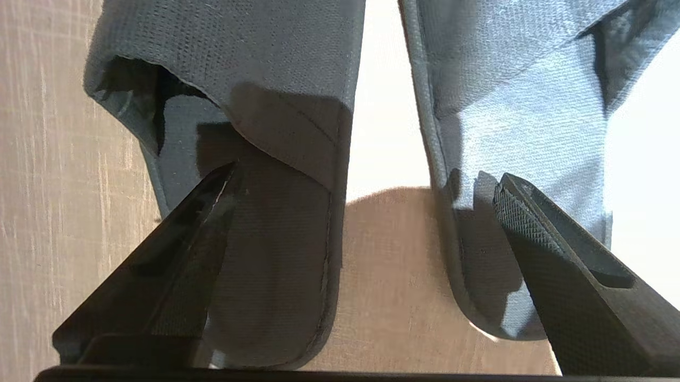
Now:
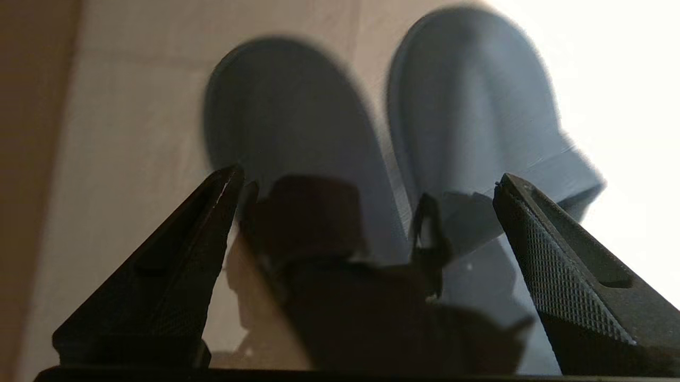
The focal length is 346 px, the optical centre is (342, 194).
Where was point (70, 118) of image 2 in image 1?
out of view
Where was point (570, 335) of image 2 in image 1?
on the gripper
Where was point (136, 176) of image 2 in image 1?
out of view
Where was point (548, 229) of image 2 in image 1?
on the gripper
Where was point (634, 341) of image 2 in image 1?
on the gripper
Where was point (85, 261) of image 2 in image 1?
out of view
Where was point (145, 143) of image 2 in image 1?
out of view
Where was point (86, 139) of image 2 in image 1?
out of view
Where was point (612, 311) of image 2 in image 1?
on the gripper
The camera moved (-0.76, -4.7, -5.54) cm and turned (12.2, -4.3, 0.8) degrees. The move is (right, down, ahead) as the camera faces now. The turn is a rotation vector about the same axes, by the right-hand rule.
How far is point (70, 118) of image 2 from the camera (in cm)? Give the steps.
In image 1: out of view, so can't triangulate
Estimated depth ≈ 22.4 cm
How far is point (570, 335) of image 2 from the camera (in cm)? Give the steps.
In image 1: it moves with the camera, so can't triangulate
Estimated depth ≈ 8.9 cm
